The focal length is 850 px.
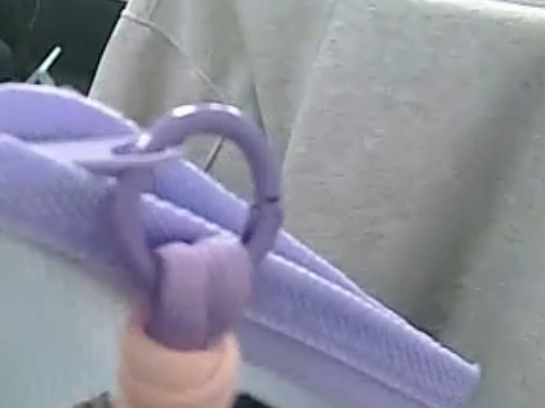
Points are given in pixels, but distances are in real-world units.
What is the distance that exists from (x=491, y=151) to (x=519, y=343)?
13.2 centimetres

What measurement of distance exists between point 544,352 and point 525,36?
0.207 m

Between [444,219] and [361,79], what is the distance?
11.2 cm

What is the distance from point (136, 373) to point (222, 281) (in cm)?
1.8

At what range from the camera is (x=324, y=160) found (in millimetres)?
616

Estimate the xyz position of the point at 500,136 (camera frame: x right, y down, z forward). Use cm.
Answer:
(14.8, -4.3, 57.8)

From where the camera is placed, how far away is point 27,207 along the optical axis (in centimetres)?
10.6

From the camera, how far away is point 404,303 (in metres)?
0.627

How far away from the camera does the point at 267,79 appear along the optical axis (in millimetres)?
635

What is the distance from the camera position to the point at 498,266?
1.945 feet

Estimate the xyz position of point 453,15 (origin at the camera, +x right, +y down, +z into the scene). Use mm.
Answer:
(116, -120, 575)

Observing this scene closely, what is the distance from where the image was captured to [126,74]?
0.655m

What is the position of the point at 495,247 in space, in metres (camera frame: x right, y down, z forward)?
(0.150, 0.030, 0.593)

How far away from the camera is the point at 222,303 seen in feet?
0.389

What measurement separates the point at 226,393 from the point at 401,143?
1.614 ft

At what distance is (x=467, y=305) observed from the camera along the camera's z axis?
0.609 m

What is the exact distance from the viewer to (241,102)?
2.124 ft

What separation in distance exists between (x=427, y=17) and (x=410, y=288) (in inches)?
7.36
